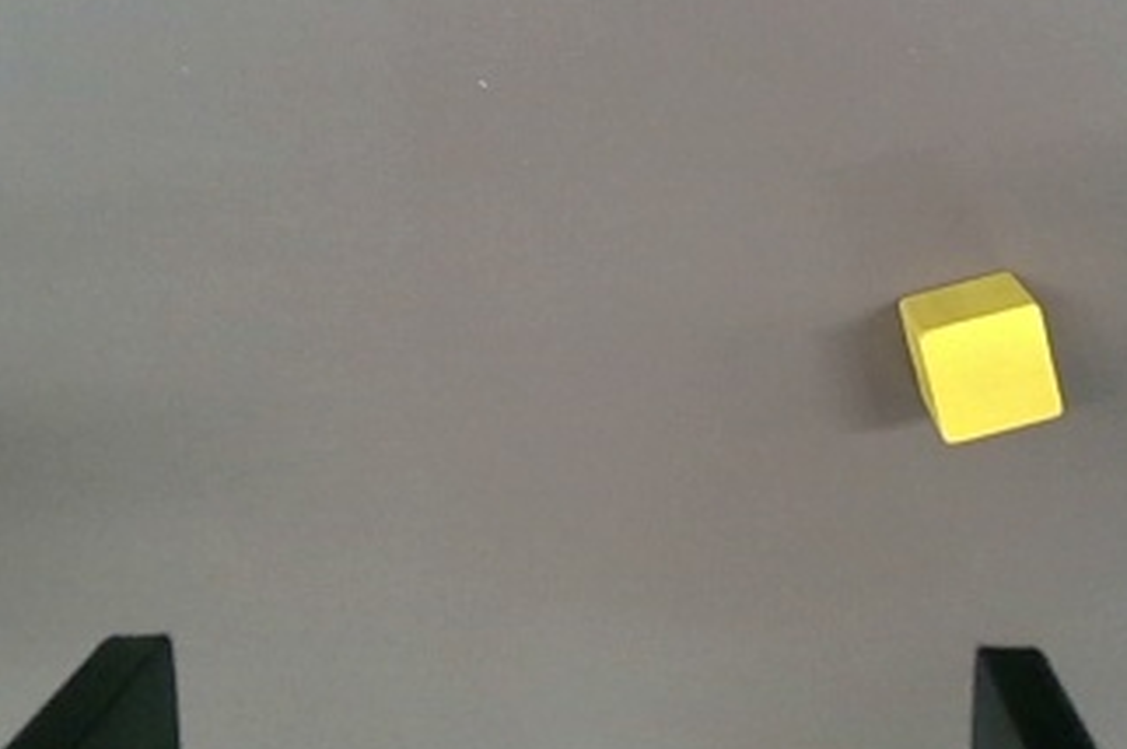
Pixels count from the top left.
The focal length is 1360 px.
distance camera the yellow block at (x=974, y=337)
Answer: 20.6 inches
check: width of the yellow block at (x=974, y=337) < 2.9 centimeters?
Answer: no
